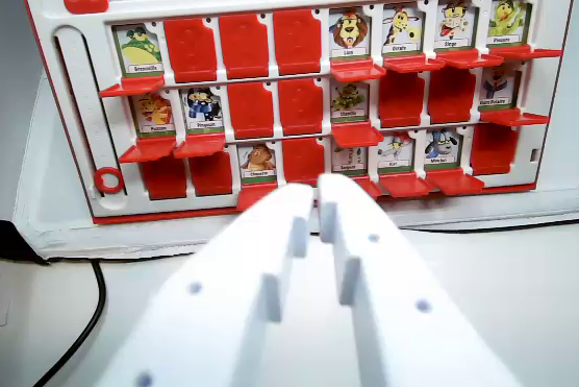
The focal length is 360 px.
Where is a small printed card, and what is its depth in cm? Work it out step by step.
Location: (349, 24)
Edges: (349, 8), (349, 58)
Span in the image = 58 - 8 = 50 px
True span ≈ 2.9 cm
Depth = focal length * true span / span in the image = 360 * 2.9 / 50 = 20.9 cm
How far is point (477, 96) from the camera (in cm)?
23.4
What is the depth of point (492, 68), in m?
0.230
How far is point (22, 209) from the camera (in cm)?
27.3
